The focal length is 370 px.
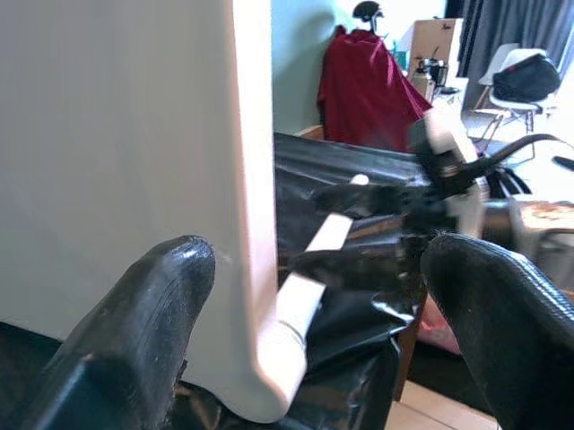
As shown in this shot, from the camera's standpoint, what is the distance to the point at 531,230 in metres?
0.221

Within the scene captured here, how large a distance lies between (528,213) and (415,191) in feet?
0.230

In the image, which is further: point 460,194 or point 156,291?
point 460,194

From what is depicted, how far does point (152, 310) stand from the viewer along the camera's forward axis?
0.068m

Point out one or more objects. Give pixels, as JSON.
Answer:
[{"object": "red cloth", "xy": [369, 85]}]

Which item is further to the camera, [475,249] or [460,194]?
[460,194]

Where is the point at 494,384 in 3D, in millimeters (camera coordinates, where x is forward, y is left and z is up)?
(74, -42, -34)

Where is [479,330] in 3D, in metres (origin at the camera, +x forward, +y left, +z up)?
(0.079, -0.041, -0.025)

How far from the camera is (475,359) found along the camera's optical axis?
81 millimetres

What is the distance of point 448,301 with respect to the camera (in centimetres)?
9.2

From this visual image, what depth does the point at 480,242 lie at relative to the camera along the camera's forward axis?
0.283ft

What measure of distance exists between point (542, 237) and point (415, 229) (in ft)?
0.239

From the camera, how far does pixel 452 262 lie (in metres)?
0.091

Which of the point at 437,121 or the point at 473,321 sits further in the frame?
the point at 437,121

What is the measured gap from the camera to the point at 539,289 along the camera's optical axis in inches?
2.63

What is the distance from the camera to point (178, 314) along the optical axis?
0.258 ft

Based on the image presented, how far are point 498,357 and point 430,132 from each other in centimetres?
17.3

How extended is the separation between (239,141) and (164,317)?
0.447ft
